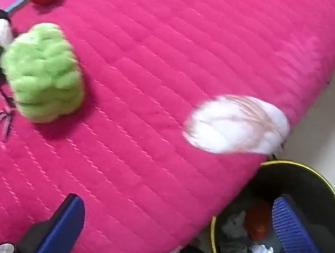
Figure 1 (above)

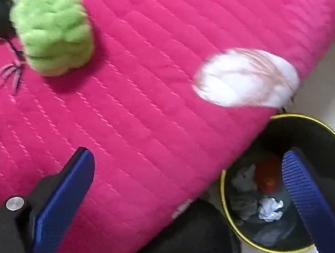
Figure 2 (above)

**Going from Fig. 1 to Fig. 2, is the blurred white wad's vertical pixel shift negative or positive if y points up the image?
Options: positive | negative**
positive

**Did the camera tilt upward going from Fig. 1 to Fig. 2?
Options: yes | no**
no

